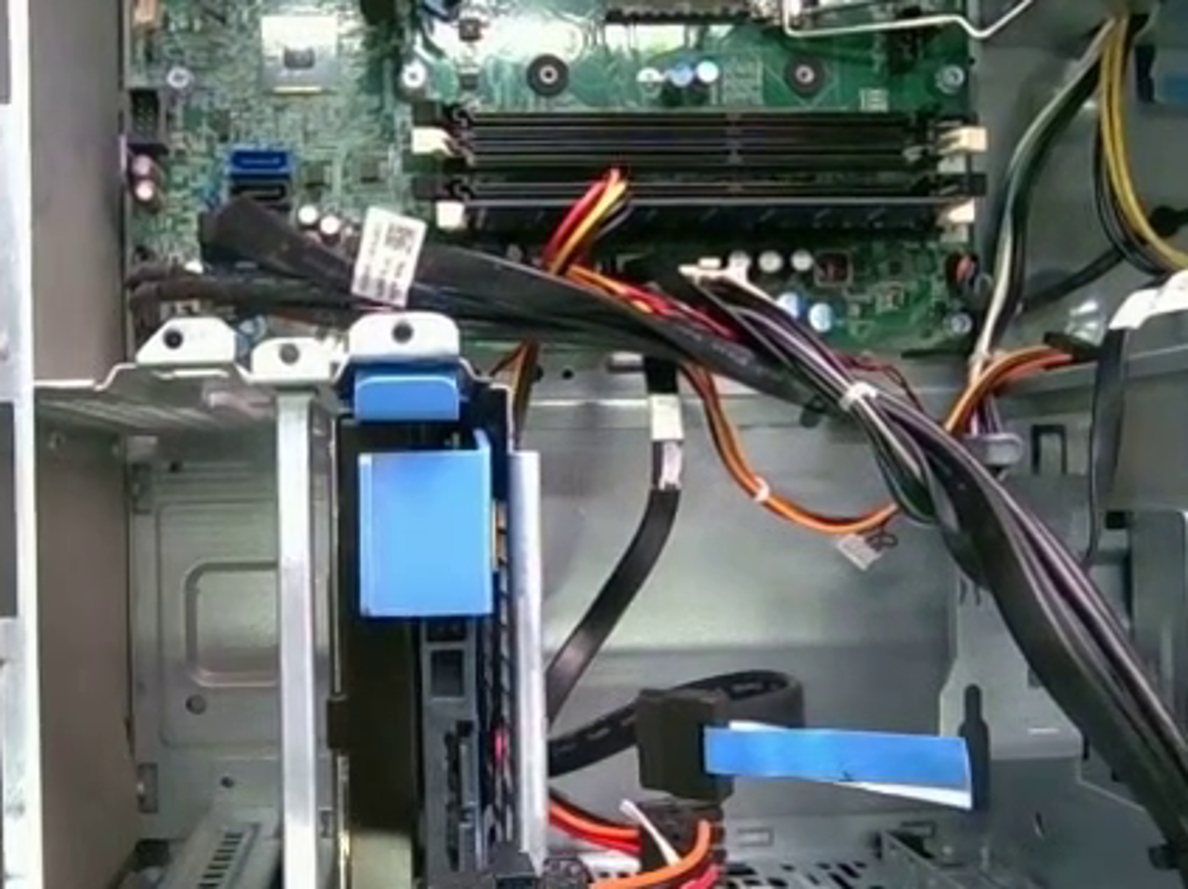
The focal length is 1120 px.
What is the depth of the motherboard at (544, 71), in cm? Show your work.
Actual span ≈ 24.2 cm
Endpoints: (128, 71), (969, 71)
Span in the image = 969 - 128 = 841 px
Depth = focal length * actual span / span in the image = 1120 * 24.2 / 841 = 32.2 cm
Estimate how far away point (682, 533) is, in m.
0.34
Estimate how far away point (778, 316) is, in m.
0.27
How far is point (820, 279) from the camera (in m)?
0.32
